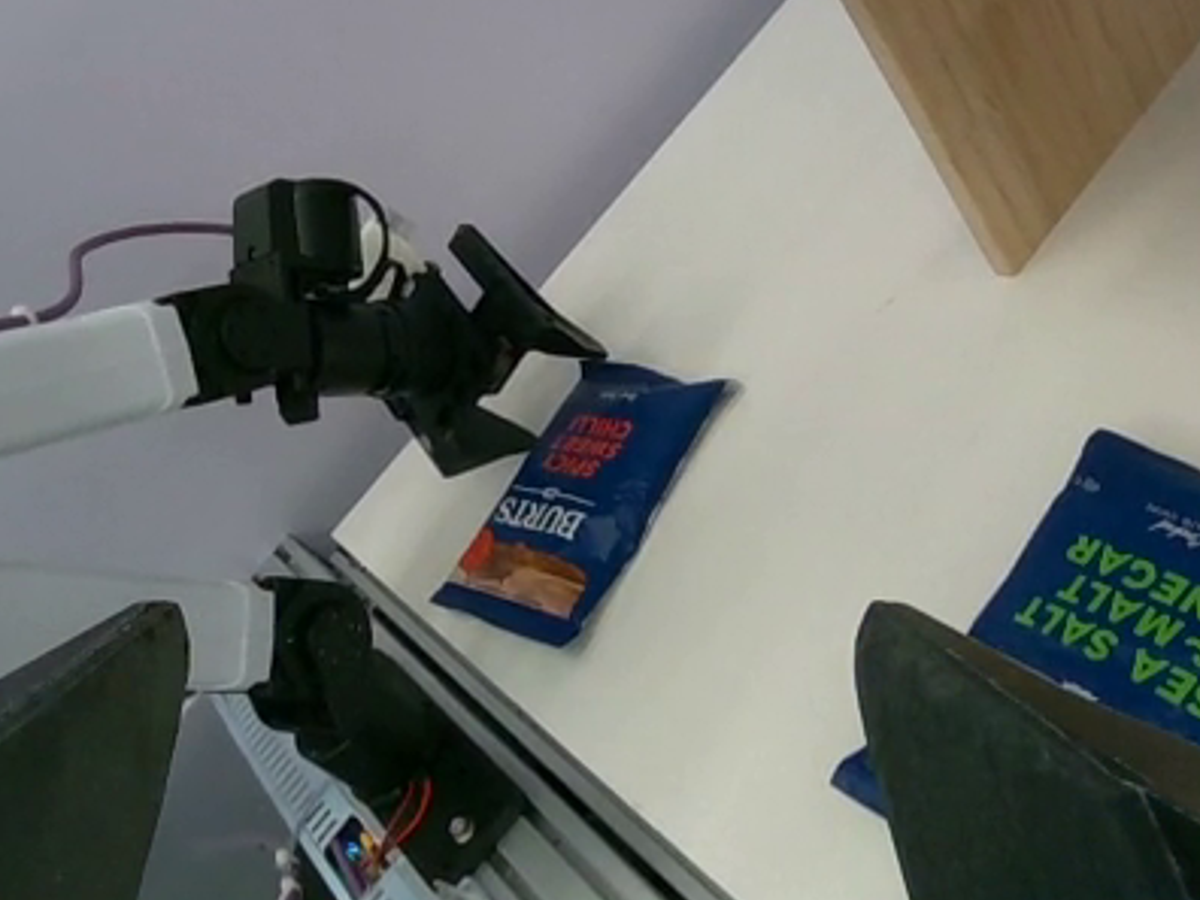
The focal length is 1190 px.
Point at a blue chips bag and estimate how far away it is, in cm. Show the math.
Position in the image: (562, 537)
Endpoints: (500, 626), (665, 376)
Apparent span = √((665 - 500)² + (626 - 376)²) = 300 px
Real span ≈ 18.9 cm
Depth = focal length · real span / apparent span = 1190 · 18.9 / 300 = 75.0 cm
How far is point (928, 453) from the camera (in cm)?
60.8
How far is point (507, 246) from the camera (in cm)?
99.2
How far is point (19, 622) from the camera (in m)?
0.515
